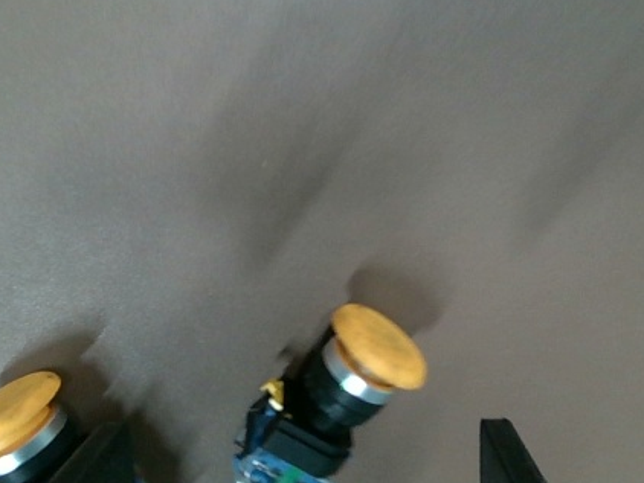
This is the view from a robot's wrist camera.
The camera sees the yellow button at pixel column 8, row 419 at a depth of 18.5 cm.
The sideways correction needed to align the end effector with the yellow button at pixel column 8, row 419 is 9.6 cm to the left.
